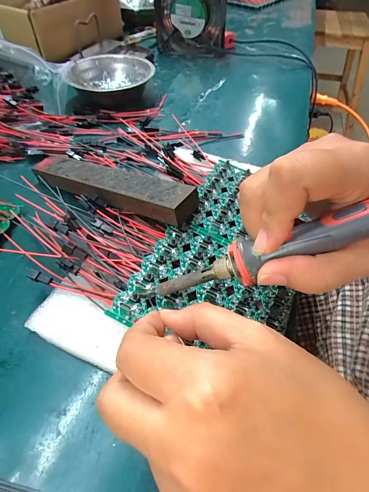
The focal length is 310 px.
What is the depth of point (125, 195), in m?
0.28
